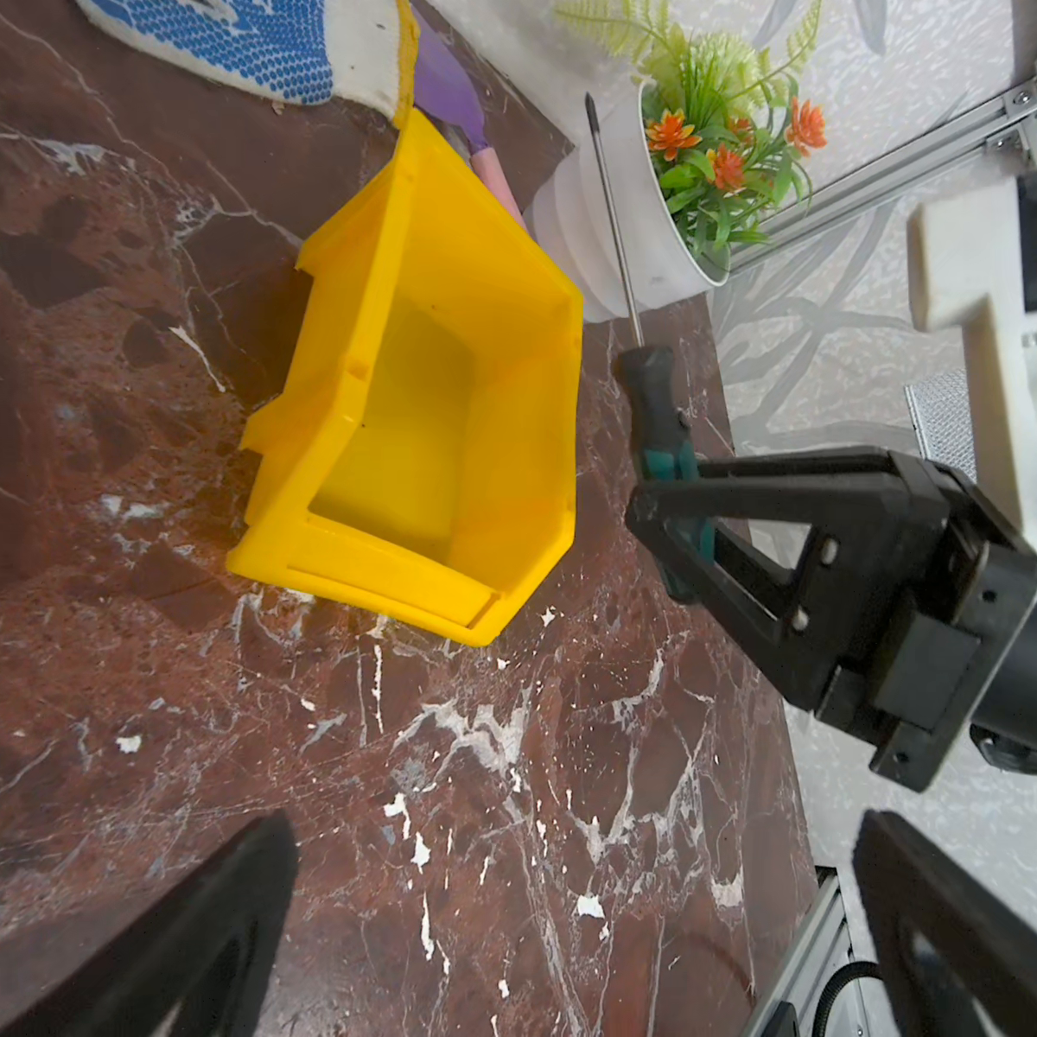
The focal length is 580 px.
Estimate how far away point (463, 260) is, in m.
0.295
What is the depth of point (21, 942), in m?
0.156
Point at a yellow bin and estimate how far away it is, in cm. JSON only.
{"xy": [412, 505], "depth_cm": 29.6}
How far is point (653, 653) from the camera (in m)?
0.455
